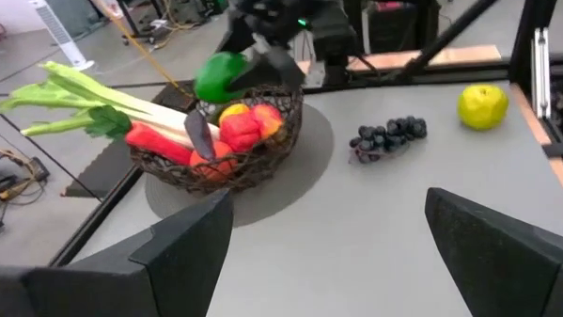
[request] How far does the hand need to go straight ahead to be even with the basket near column 269, row 146 in centimeters? Number only.
[reply] 32.4
[request] Is the arm lined up on the basket near column 269, row 146, give or take 4 cm?
[reply] No.
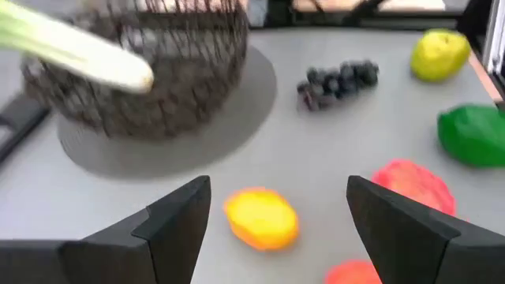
[request] How far does the hand need to go straight ahead to be even with the yellow-orange fruit in centimeters? Number only.
[reply] 10.9
[request] Is the arm lined up on the yellow-orange fruit, give or take 5 cm?
[reply] No.
